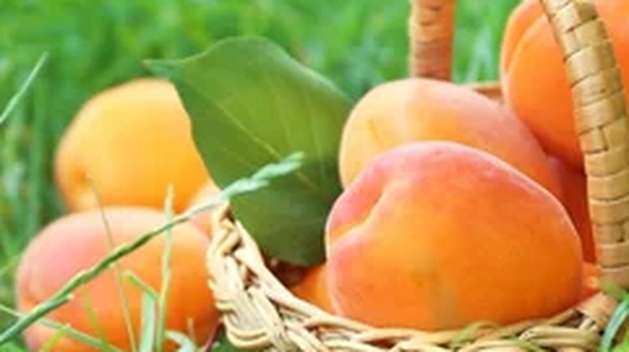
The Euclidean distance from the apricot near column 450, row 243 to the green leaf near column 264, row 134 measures 8 centimetres.
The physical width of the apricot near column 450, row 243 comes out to 5 centimetres.
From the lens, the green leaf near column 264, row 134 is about 60 centimetres away.
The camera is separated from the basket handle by 52 centimetres.
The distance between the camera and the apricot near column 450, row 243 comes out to 53 centimetres.
